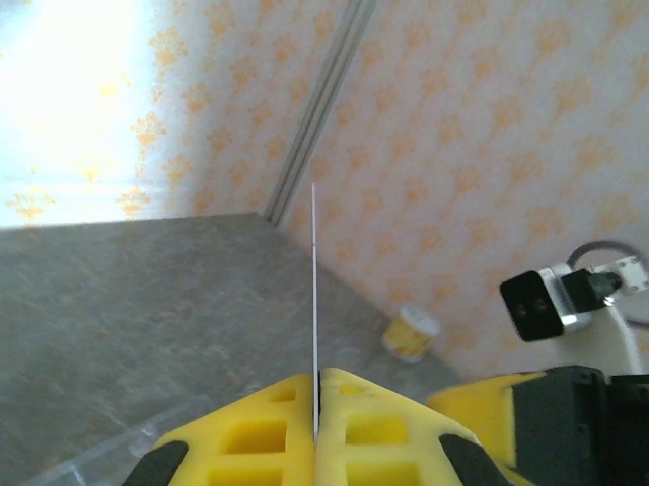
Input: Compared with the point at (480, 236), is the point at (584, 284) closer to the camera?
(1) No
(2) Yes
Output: 2
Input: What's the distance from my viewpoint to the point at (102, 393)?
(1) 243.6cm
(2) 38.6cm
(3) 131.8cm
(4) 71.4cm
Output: 2
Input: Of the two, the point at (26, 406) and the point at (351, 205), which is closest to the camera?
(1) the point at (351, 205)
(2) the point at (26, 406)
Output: 2
